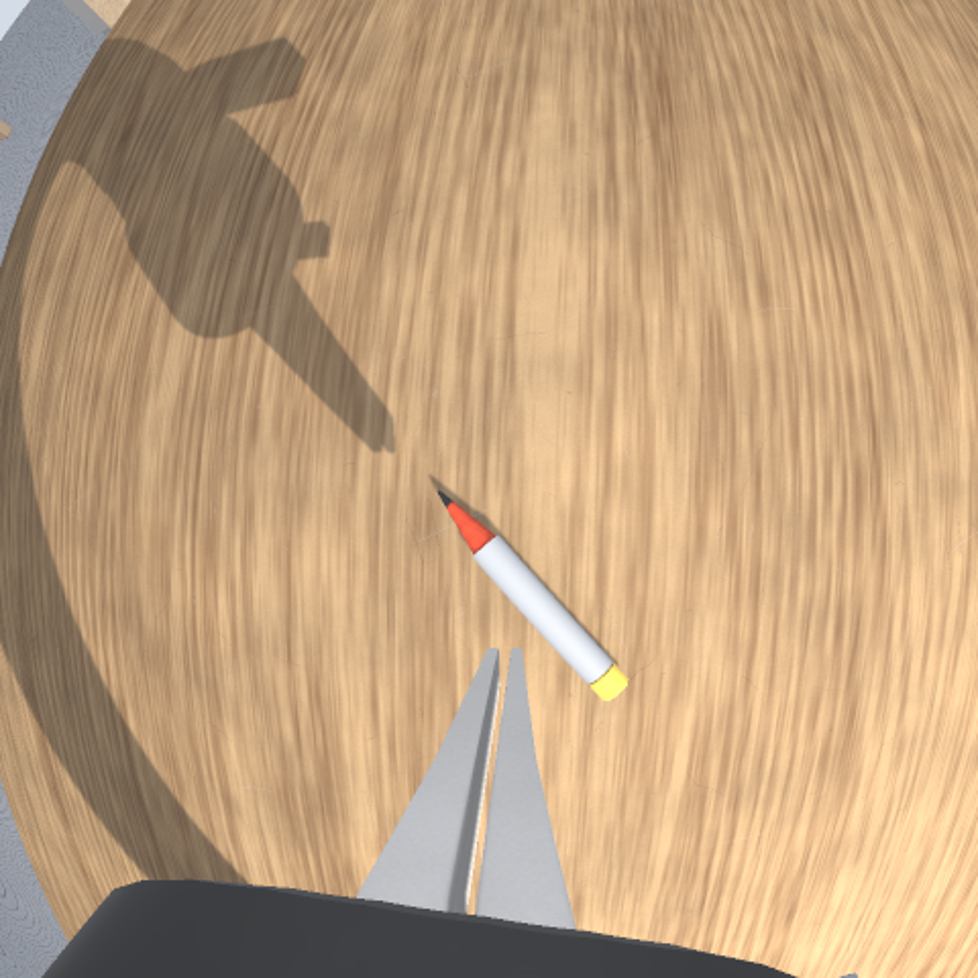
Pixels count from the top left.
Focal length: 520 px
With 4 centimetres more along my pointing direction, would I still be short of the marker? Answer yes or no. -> yes
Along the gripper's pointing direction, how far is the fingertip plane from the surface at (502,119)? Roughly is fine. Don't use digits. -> twelve centimetres
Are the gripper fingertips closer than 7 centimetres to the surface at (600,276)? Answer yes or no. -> no
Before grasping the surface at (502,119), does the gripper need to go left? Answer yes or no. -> yes
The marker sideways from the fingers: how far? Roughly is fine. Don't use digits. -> right: one centimetre
